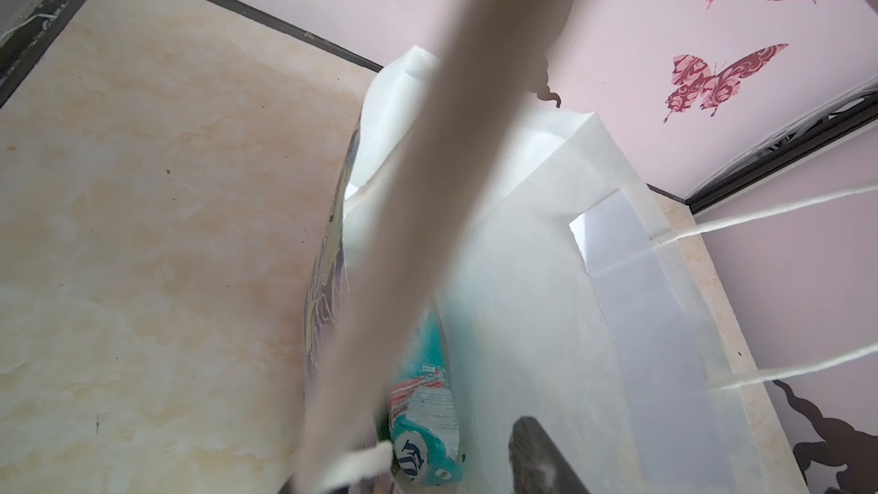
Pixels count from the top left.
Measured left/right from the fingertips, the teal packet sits 0.3 cm to the left.
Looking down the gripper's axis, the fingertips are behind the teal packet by 13.1 cm.
